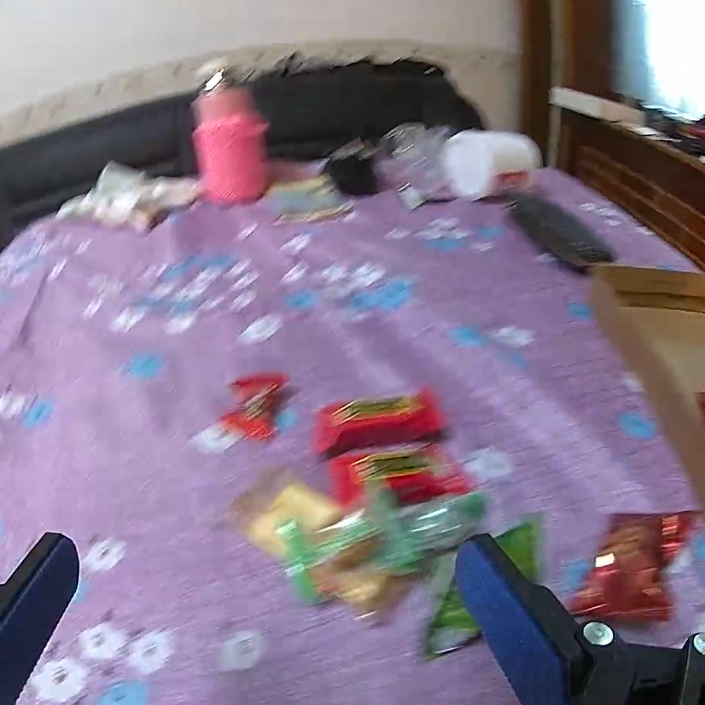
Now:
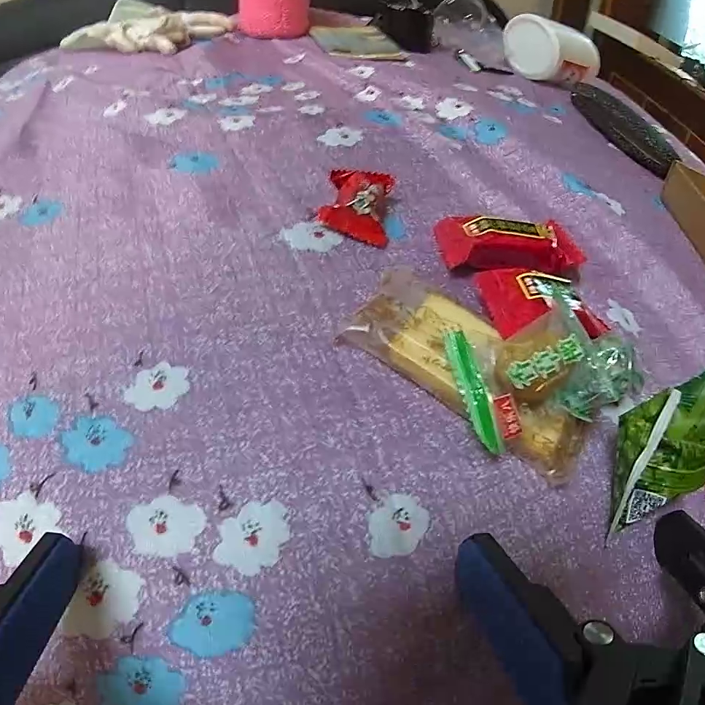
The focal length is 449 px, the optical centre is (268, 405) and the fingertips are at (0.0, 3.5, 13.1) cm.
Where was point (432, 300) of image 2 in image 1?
[292, 487]
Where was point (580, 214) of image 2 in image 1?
[469, 364]
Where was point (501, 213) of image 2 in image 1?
[377, 389]
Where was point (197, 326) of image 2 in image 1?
[131, 513]
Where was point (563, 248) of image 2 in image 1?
[428, 414]
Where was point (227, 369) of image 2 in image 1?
[147, 544]
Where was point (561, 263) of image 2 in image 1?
[425, 429]
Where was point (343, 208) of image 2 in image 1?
[242, 411]
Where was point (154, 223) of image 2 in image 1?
[112, 426]
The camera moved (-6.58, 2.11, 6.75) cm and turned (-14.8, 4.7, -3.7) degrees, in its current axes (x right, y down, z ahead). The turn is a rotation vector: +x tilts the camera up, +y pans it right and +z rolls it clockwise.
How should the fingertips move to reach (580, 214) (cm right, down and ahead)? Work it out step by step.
Match in image 1: (469, 364)
Lens distortion: too large to triangulate
Depth ≈ 18.7 cm
Right of the camera ≈ 17.3 cm
Down from the camera ≈ -10.6 cm
Offset = (right, down, depth) − fingertips = (17.3, -10.6, 18.7) − (0.0, 3.5, 13.1) = (17.3, -14.1, 5.6) cm
Would closing now pinch that exact spot? no
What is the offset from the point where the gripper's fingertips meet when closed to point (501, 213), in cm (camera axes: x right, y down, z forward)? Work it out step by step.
Match in image 1: (377, 389)
Lens distortion: too large to triangulate
Depth ≈ 18.8 cm
Right of the camera ≈ 11.7 cm
Down from the camera ≈ -9.6 cm
Offset = (right, down, depth) − fingertips = (11.7, -9.6, 18.8) − (0.0, 3.5, 13.1) = (11.7, -13.1, 5.7) cm
Would closing now pinch that exact spot? no
